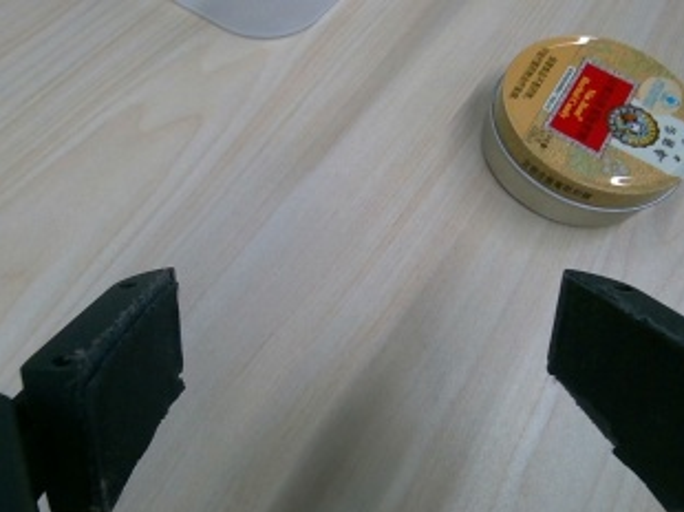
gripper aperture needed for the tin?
2.6 inches

